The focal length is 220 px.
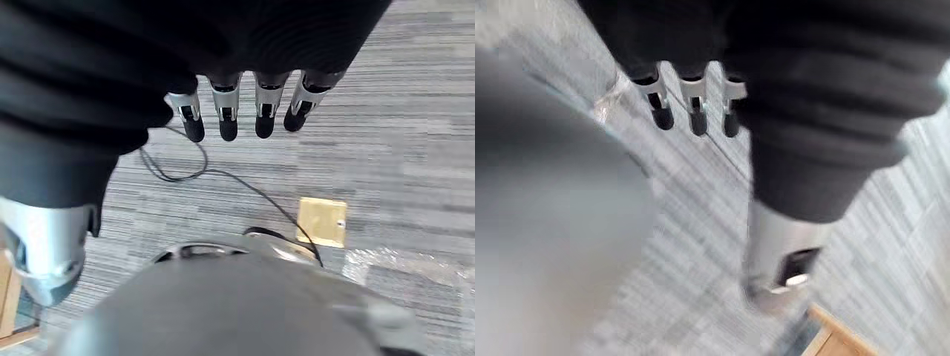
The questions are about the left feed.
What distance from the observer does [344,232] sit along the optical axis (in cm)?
52.6

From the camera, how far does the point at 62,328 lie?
26.64 inches

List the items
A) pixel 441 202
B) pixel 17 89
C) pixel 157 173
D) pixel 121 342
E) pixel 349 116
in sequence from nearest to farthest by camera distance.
1. pixel 17 89
2. pixel 121 342
3. pixel 441 202
4. pixel 349 116
5. pixel 157 173

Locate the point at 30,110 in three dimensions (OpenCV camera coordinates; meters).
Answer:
(-0.061, -0.023, 0.067)

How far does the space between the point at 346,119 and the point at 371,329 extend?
1.849ft

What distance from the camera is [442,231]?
0.476 metres

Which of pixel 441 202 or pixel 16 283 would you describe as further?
pixel 16 283

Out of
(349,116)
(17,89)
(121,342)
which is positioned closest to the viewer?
(17,89)

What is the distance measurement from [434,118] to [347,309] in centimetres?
61.0

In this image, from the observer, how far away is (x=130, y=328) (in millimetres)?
111

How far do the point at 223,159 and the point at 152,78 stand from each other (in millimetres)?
588

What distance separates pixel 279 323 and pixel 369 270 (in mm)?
489

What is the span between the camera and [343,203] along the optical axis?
1.772 ft

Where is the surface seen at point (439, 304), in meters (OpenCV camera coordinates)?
(0.426, 0.242, 0.452)

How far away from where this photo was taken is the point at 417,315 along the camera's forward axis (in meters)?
0.460

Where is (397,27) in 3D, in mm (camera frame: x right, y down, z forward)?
(449, -434, 598)

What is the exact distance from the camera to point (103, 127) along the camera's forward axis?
0.084 metres

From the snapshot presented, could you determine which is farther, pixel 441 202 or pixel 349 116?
pixel 349 116

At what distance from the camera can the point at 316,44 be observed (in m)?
0.064

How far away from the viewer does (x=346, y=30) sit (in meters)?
0.059

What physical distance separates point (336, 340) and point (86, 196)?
146mm

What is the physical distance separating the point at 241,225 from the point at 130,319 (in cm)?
49.5

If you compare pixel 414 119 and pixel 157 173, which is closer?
pixel 414 119
